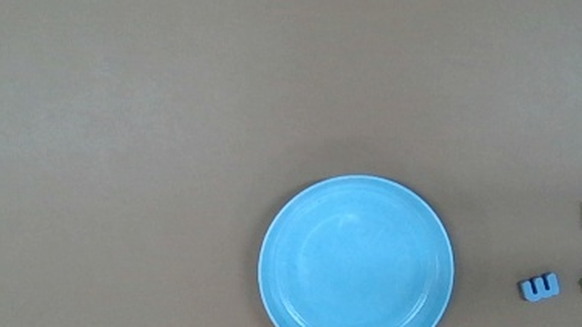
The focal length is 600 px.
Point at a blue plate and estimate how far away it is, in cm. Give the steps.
Position in the image: (355, 269)
Edge pixels: (258, 270), (453, 270)
Size in pixels = 453 − 258 = 195 px
Physical size ≈ 20.0 cm
Distance = focal length × physical size / size in pixels = 600 × 20.0 / 195 = 61.5 cm
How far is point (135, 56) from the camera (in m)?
0.603
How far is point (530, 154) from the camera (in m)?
0.623
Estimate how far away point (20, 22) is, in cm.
59.7
